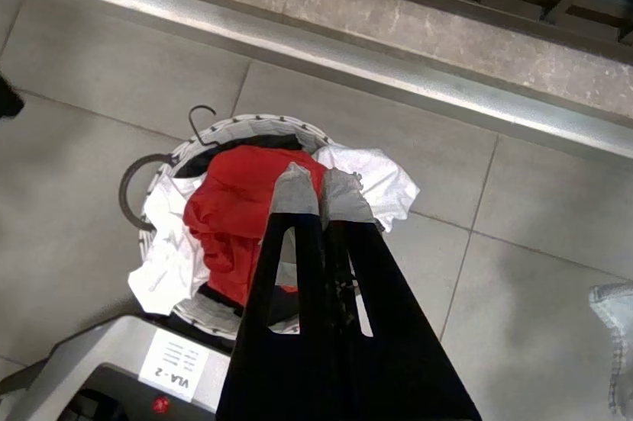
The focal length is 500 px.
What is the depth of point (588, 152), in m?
1.07
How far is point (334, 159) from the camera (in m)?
0.76
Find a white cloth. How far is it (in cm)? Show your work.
Pixel: (389, 190)
Endpoints: (340, 145), (407, 213)
Apparent size = √((407 − 340)² + (213 − 145)²) = 95 px
True size ≈ 15.1 cm
Distance from the camera = focal length × true size ÷ apparent size = 500 × 15.1 ÷ 95 = 79.5 cm
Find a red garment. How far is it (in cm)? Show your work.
Pixel: (226, 213)
Endpoints: (206, 265), (284, 149)
Apparent size = √((284 − 206)² + (265 − 149)²) = 140 px
True size ≈ 20.9 cm
Distance from the camera = focal length × true size ÷ apparent size = 500 × 20.9 ÷ 140 = 74.6 cm
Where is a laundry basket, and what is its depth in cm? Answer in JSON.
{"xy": [198, 310], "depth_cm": 80.2}
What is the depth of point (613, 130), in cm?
98.2
